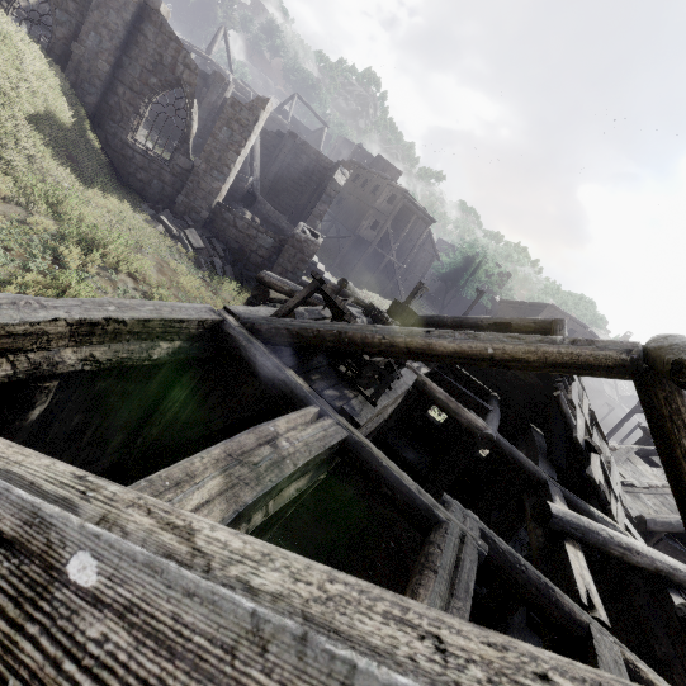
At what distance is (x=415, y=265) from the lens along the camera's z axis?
45351mm

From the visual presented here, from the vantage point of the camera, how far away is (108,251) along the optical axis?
11378 millimetres

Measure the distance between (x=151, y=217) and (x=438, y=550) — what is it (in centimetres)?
1600

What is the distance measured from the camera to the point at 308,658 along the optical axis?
53 centimetres

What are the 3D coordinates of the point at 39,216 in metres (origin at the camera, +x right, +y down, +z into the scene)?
(-7.95, -3.35, 10.76)

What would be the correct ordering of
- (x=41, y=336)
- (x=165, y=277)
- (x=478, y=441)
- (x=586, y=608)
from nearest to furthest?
(x=41, y=336)
(x=586, y=608)
(x=478, y=441)
(x=165, y=277)

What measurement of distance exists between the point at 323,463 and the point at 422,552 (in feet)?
5.11

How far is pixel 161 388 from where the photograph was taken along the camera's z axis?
20.6 feet

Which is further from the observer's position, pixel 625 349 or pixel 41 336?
pixel 625 349

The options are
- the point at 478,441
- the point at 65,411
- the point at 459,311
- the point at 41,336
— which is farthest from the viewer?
the point at 459,311

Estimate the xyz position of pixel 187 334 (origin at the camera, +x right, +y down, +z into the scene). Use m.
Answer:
(-2.11, -0.13, 5.55)

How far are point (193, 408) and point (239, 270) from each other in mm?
11597

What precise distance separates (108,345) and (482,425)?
7939 millimetres

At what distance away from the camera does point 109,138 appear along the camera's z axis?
53.5ft

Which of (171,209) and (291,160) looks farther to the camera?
(291,160)

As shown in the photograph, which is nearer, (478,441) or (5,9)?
(478,441)

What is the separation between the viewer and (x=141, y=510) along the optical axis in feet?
2.78

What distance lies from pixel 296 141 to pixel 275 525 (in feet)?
112

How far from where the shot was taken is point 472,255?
55.2 m

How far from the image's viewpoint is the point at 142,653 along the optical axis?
21.8 inches

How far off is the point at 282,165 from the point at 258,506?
115 ft

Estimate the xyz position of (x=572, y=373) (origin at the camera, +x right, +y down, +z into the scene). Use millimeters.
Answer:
(2587, 334, 4526)

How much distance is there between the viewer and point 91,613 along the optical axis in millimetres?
613
